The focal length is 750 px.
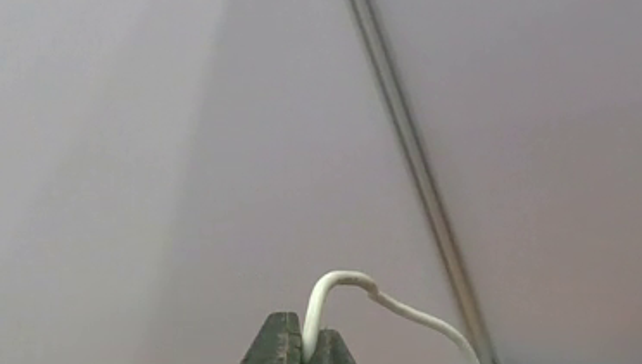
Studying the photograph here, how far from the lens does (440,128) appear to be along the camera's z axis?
3.629 feet

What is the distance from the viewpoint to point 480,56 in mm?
1011

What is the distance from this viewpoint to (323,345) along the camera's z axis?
0.125 meters

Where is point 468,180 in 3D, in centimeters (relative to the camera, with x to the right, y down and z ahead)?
(21.8, -0.1, 111.3)

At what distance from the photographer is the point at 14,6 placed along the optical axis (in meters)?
0.750

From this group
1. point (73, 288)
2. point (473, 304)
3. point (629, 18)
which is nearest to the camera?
point (73, 288)

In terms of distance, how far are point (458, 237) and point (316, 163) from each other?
0.294 metres

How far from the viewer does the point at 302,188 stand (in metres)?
0.999

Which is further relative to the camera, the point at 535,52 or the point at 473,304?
the point at 473,304

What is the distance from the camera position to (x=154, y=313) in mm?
836

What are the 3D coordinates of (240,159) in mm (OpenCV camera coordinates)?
(-100, -27, 931)

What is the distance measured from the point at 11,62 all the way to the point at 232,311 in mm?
379

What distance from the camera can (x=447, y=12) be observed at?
1.016m

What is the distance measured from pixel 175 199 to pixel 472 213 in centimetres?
48.1

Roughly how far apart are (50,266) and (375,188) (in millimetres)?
498

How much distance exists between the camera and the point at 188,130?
0.883m

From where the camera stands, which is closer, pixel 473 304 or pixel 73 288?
pixel 73 288

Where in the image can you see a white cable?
(415, 318)
